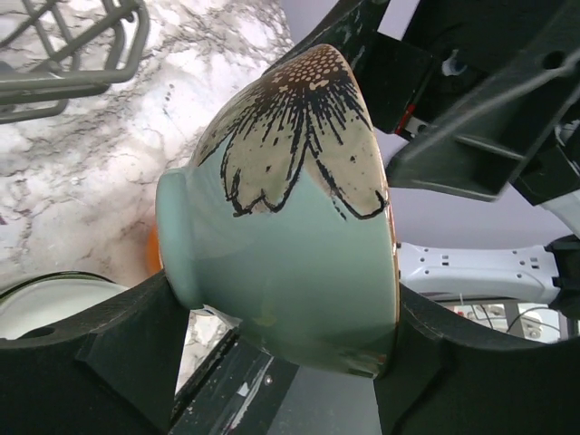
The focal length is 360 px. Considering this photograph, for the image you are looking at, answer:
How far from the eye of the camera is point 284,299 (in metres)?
0.09

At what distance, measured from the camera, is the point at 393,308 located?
0.287ft

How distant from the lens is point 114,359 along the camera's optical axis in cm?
8.1

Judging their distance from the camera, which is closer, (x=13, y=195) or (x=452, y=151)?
(x=452, y=151)

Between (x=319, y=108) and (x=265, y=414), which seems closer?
(x=319, y=108)

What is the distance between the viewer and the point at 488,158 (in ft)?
0.55

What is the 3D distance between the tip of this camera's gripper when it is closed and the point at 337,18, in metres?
0.14

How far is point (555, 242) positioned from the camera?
43.6 centimetres

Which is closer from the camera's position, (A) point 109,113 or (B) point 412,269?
(A) point 109,113

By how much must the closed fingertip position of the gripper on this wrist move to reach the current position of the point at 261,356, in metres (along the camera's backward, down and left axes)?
(-0.309, 0.155, 0.034)

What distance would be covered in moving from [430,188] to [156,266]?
23.1 centimetres

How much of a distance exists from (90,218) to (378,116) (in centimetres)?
24.2

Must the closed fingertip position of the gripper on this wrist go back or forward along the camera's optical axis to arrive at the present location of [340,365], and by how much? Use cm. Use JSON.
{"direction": "back", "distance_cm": 4.8}

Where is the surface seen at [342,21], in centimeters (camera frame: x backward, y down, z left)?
(-18.6, -10.6, -2.6)

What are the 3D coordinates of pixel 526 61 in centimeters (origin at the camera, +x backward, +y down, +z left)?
(-14.2, -6.5, -9.4)

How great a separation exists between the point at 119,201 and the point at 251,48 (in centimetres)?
35.5

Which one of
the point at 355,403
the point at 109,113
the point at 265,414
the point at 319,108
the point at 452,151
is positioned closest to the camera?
the point at 319,108

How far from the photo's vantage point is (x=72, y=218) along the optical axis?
11.10 inches

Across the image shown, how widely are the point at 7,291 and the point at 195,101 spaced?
0.31 metres

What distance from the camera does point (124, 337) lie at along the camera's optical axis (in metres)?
0.09

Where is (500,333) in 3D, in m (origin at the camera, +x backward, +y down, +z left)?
(-0.074, 0.023, -0.043)

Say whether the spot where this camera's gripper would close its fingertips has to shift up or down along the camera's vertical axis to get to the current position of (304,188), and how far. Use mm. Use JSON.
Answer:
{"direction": "up", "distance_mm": 27}

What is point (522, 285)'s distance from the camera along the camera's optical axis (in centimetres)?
42.9

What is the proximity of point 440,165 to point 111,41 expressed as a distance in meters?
0.34

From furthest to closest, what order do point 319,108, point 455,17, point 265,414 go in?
point 265,414, point 455,17, point 319,108

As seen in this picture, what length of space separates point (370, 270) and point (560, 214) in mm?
320

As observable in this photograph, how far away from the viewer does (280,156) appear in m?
0.09
